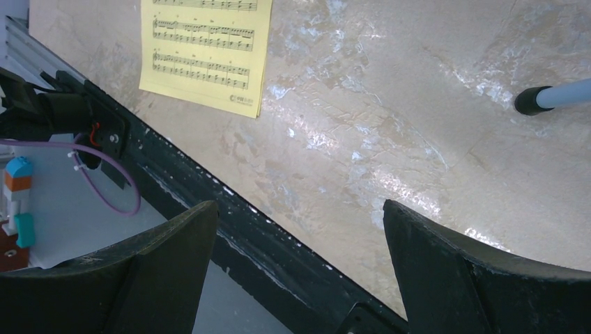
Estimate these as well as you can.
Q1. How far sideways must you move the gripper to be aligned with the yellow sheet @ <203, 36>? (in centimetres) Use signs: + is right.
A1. -11.6

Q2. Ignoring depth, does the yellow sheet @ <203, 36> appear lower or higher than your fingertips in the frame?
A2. higher

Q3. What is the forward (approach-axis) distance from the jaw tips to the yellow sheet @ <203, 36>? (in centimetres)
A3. 28.8

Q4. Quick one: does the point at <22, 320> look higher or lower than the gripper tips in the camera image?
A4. lower

